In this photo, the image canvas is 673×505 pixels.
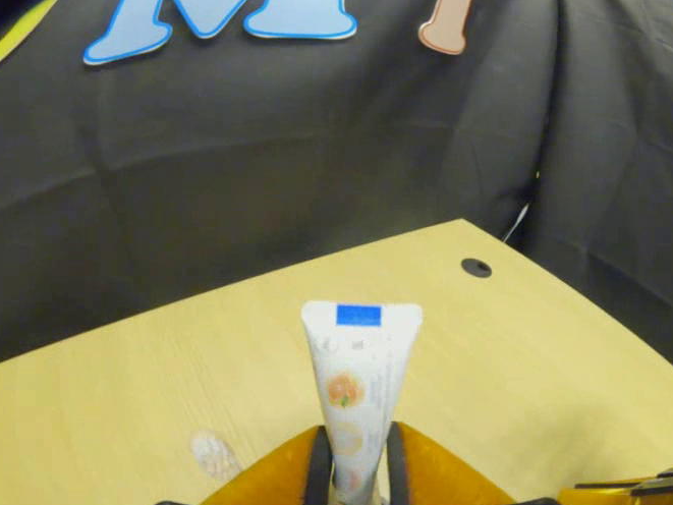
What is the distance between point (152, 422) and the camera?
9.11 inches

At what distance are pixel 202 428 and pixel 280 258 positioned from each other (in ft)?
1.190

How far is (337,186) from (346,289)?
213 millimetres

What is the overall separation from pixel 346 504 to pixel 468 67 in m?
0.747

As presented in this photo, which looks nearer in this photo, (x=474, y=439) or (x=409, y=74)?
(x=474, y=439)

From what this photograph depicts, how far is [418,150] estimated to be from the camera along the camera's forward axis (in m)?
0.578

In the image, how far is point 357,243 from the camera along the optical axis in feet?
2.048

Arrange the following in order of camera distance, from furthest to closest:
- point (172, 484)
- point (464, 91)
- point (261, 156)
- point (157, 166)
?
point (464, 91) > point (261, 156) > point (157, 166) > point (172, 484)

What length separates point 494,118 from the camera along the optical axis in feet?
2.032

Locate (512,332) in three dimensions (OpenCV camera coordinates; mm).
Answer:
(234, 117, 371)

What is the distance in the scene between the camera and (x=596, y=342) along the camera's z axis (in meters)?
0.352

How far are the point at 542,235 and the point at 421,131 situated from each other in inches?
22.92

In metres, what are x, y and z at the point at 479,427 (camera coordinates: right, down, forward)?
(0.138, 0.192, 0.249)

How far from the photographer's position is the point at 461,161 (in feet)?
2.104

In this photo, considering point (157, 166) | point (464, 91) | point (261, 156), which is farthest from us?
point (464, 91)

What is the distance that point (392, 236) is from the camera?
598 mm

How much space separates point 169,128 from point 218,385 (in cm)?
36.9

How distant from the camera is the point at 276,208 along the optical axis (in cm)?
50.7

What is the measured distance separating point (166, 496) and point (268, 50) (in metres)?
0.590

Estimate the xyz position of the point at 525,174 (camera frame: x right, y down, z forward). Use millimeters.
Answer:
(522, -265, 772)

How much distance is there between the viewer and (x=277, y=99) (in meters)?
0.418

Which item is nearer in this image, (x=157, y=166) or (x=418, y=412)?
(x=418, y=412)

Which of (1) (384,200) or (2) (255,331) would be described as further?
(1) (384,200)
